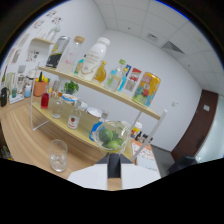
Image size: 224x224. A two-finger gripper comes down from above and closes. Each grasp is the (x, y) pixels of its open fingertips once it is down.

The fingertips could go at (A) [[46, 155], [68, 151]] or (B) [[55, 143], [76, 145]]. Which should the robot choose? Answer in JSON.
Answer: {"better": "A", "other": "finger_hits_object"}

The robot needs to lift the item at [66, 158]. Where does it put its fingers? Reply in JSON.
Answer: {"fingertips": [[45, 150], [70, 154]]}

